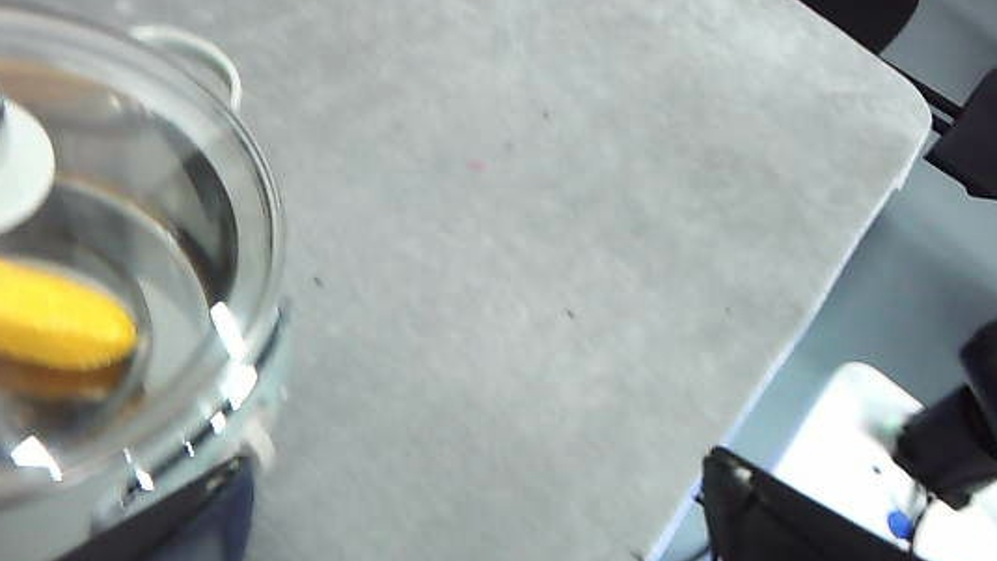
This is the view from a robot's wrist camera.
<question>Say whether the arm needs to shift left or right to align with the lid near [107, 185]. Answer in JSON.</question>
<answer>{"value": "left"}</answer>
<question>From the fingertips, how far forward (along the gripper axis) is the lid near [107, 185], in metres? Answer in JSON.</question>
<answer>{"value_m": 0.309}</answer>
